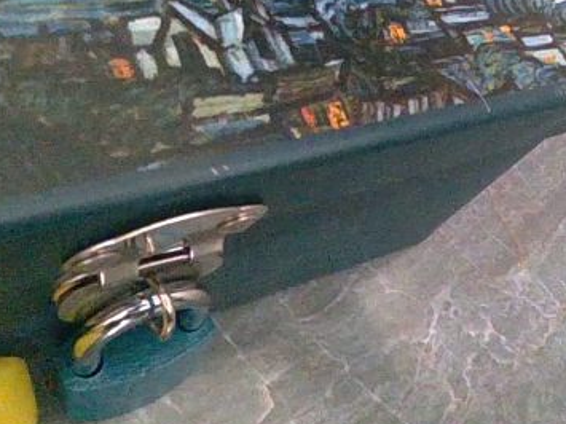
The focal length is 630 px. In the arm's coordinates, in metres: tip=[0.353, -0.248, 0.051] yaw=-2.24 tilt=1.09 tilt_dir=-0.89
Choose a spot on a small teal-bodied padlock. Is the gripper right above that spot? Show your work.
Small teal-bodied padlock: at (136, 367)
Going straight down, the gripper lands at: (266, 420)
Error right in the picture ~ -0.028 m
Error up in the picture ~ 0.002 m
Picture right, in the arm's axes = (cos(yaw), sin(yaw)) = (cos(-2.24), sin(-2.24)) = (-0.620, -0.784)
Picture up, in the arm's axes = (-sin(yaw), cos(yaw)) = (0.784, -0.620)
Move = error right * picture right + error up * picture up = -0.028 * (-0.620, -0.784) + 0.002 * (0.784, -0.620) = (0.019, 0.021) m
Goal = tip + move = (0.353, -0.248) + (0.019, 0.021) = (0.372, -0.227) m
Distance to move = sqrt(0.019**2 + 0.021**2) = 0.028 m
Lined up (within 0.02 m)? 0.028 >= 0.02, so no
